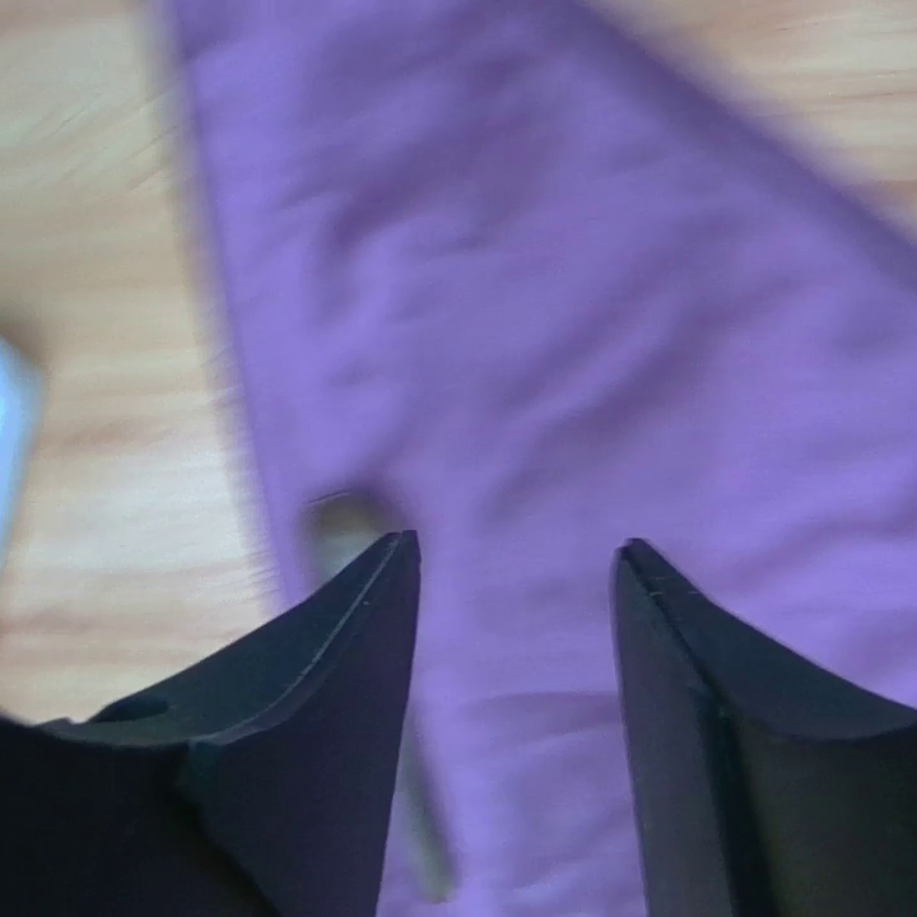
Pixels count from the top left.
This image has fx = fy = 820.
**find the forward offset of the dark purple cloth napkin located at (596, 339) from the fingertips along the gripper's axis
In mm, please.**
approx. 107 mm

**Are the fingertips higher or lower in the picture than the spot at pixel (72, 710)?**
higher

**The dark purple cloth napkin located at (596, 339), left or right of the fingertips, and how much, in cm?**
right: 2.5 cm

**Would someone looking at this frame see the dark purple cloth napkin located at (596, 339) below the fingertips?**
no

